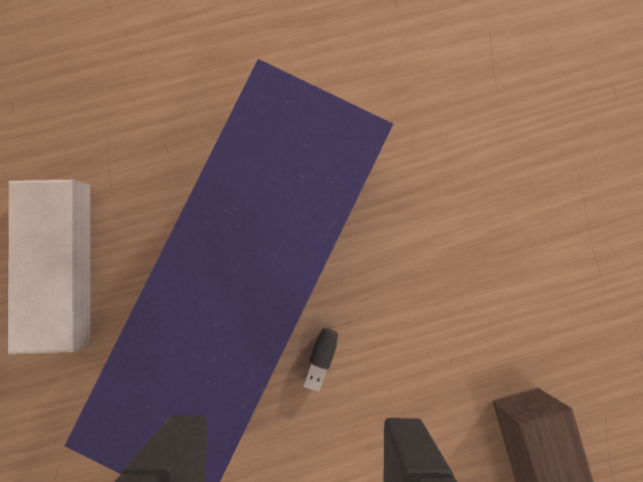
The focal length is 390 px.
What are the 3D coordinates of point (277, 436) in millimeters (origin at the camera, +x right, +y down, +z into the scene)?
(-22, 99, 197)

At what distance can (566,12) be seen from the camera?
0.204 meters

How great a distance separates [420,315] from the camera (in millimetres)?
199

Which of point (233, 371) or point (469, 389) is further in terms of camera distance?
point (469, 389)

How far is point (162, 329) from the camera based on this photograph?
0.143m

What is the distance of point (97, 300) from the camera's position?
19.9cm

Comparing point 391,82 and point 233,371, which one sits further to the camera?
point 391,82

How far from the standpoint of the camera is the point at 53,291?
18.2 centimetres

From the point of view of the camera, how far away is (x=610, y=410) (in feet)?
0.648

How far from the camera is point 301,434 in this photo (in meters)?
0.197

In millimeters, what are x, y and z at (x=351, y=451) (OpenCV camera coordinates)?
(15, 106, 196)

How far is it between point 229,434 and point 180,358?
0.033 metres

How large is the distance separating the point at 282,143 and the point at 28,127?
15.0 centimetres

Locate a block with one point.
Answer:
(234, 270)

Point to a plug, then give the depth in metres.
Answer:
[320,358], 0.185 metres

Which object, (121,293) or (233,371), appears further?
(121,293)

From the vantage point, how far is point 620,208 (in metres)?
0.201

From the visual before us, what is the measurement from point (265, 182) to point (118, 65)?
0.124 metres

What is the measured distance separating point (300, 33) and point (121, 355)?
0.174 metres
